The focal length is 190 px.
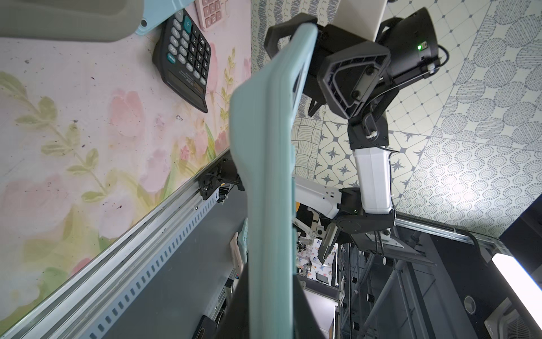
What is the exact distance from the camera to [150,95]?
0.310m

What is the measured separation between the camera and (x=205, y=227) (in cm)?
53.9

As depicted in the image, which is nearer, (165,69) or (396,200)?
(165,69)

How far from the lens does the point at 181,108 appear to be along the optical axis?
0.382 metres

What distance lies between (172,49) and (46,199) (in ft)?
0.824

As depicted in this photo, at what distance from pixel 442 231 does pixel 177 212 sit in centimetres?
94.3

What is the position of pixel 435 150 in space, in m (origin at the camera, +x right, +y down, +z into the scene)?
(0.555, -0.045, 0.627)

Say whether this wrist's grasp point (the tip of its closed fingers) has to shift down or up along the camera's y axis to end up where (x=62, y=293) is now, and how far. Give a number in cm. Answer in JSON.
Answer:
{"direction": "down", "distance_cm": 10.3}

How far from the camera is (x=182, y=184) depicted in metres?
0.421

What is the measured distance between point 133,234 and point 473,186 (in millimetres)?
977

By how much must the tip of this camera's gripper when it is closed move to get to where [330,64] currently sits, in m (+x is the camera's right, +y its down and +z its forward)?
(0.047, -0.120, 0.047)

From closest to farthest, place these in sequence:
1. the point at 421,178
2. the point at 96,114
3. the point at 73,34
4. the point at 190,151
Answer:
the point at 73,34
the point at 96,114
the point at 190,151
the point at 421,178

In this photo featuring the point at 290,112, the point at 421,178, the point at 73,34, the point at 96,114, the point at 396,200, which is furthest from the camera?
the point at 396,200

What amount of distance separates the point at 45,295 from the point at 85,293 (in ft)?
0.162

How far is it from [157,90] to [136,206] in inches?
7.40

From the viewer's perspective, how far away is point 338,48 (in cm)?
19.7

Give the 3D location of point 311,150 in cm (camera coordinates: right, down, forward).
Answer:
(18.1, -5.7, 78.1)

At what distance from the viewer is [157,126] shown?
1.096 ft

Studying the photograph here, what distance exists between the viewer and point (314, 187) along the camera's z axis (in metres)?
0.479

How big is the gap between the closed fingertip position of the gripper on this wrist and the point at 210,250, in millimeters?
559

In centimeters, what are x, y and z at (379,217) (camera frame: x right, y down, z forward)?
(24.7, 10.8, 41.9)

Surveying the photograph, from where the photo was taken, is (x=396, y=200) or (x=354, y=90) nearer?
(x=354, y=90)

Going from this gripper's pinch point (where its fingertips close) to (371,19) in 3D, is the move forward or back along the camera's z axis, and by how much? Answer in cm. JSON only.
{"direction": "forward", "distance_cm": 9.4}

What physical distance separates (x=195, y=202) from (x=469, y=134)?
0.823 metres

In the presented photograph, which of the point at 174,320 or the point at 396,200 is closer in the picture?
the point at 174,320

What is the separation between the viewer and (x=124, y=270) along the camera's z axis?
0.321 m

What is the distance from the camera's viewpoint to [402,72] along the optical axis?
24.5 cm
